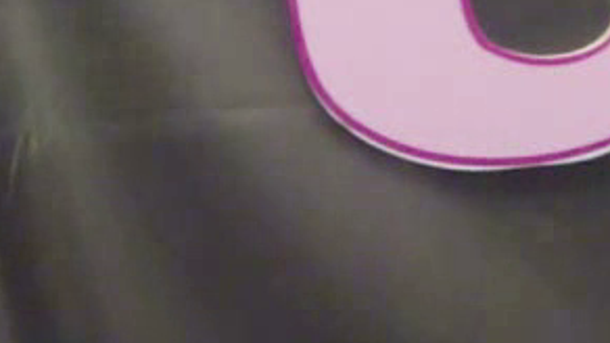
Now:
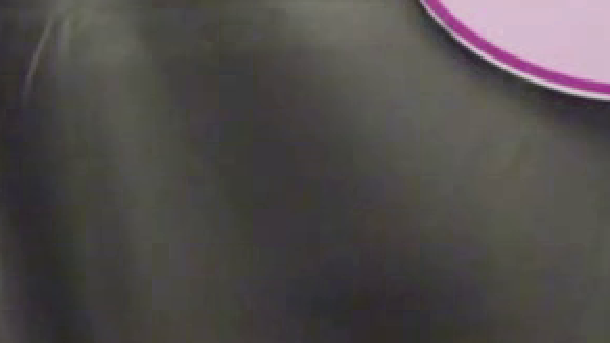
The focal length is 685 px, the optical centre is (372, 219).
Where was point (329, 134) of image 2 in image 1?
[258, 216]
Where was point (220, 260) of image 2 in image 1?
[181, 322]
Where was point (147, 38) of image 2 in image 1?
[105, 147]
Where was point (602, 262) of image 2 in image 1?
[489, 298]
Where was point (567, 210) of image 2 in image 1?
[455, 260]
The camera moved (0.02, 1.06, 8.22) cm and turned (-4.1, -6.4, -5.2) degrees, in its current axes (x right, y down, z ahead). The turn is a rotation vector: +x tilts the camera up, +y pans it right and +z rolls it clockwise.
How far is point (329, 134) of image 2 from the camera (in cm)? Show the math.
Match in image 1: (258, 216)
Lens distortion: too large to triangulate
Depth ≈ 31.2 cm
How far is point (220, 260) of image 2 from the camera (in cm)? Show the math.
Match in image 1: (181, 322)
Lens distortion: too large to triangulate
Depth ≈ 32.5 cm
